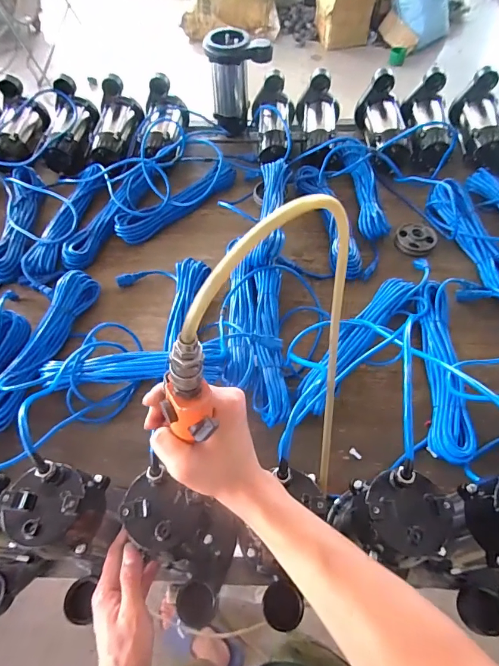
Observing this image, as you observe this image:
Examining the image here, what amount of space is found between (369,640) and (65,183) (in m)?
1.155

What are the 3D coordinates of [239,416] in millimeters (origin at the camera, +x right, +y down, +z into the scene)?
(-9, 74, 348)

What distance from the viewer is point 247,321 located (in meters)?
0.768

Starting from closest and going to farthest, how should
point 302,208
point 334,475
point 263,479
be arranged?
point 302,208 → point 263,479 → point 334,475

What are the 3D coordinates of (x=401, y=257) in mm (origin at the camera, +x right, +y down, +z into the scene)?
(346, -173, 898)

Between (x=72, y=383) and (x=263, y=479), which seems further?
(x=72, y=383)

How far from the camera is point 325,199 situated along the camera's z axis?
0.242 meters

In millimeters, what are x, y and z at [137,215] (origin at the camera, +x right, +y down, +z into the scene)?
(-269, -282, 947)

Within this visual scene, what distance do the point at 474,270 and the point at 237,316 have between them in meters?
0.548

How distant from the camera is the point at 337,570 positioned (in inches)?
12.26

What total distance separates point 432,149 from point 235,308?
27.07 inches

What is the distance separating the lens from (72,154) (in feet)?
3.564

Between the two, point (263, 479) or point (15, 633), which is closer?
point (263, 479)

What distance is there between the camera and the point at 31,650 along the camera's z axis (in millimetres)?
1191

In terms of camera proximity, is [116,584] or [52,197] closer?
[116,584]

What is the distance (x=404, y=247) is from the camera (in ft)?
2.968

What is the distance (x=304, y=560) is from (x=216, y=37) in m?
1.184

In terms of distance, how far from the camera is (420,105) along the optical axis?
1115 millimetres

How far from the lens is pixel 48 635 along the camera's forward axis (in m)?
1.216

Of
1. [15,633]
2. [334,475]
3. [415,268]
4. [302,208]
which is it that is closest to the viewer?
[302,208]

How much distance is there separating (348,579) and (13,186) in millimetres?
1106

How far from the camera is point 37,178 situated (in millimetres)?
1048

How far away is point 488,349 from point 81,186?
101.3 cm
